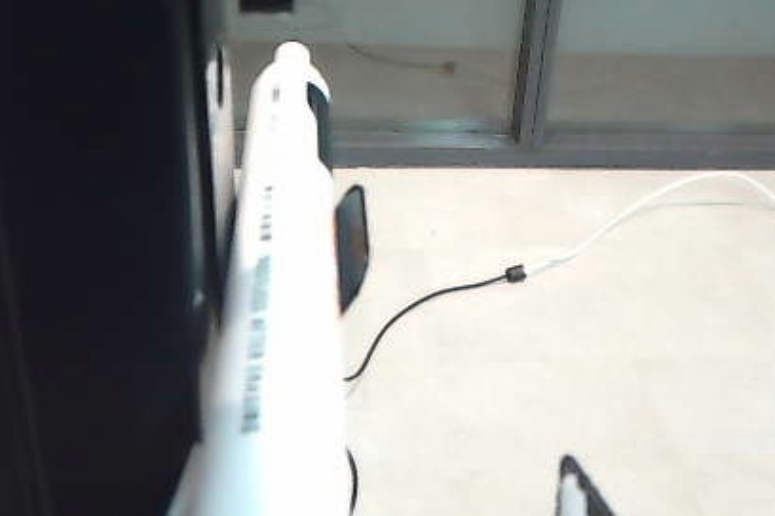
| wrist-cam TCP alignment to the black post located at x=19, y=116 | Left: 4 cm, up: 4 cm. |
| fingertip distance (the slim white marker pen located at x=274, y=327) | 2 cm. |
